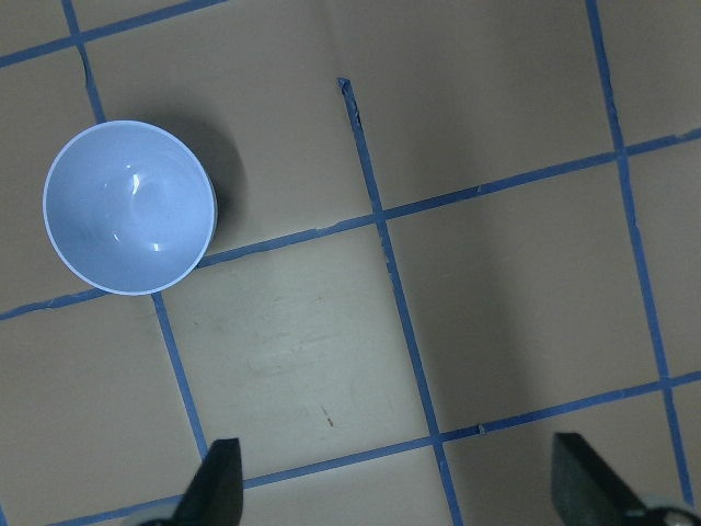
**Question:** The spot at x=485, y=416 is less than 10 inches from camera, true? Yes or no?
**Answer:** no

**Question:** What distance separates the spot at x=378, y=471 from the camera, in inches? Just the number.
**Answer:** 21.1

**Question:** How big is the depth gap between the spot at x=46, y=479 and the spot at x=113, y=290, in inches? Just the number.
**Answer:** 4.0

**Question:** What's the distance to the spot at x=206, y=31 from the camera position, in inches? Just the number.
**Answer:** 19.2

